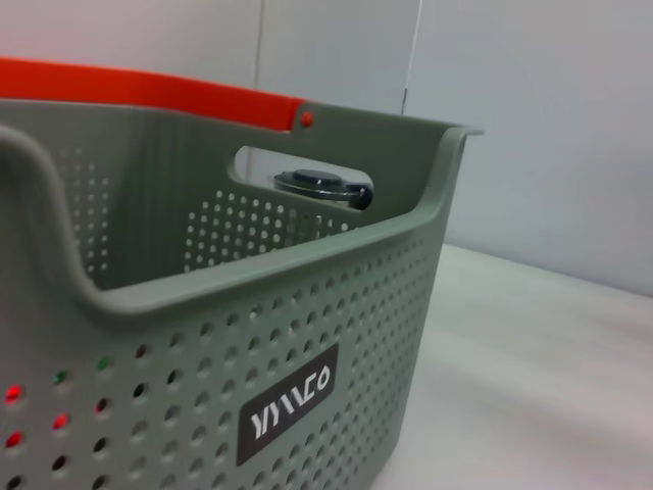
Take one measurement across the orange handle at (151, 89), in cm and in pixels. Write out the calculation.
True size ≈ 2.3 cm
Edge pixels: (149, 106), (153, 73)
Apparent size = √((153 - 149)² + (106 - 73)²) = 33 px
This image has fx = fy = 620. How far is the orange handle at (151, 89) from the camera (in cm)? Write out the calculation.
Distance from the camera = focal length · true size / apparent size = 620 · 2.3 / 33 = 43.2 cm
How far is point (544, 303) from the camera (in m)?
0.698
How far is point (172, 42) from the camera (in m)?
0.490
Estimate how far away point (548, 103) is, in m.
0.832
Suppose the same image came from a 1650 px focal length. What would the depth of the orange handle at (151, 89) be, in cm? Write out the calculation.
Distance from the camera = focal length · true size / apparent size = 1650 · 2.3 / 33 = 115.0 cm
